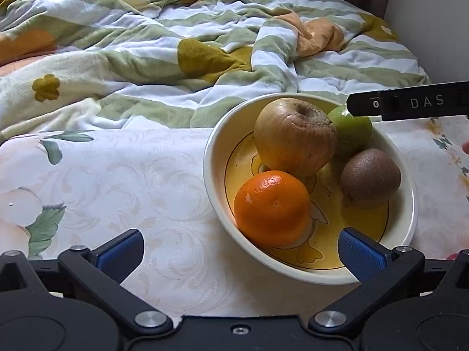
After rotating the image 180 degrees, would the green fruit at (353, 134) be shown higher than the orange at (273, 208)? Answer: no
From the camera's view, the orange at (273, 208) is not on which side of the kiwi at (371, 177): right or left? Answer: right
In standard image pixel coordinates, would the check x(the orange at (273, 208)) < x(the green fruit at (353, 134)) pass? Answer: yes
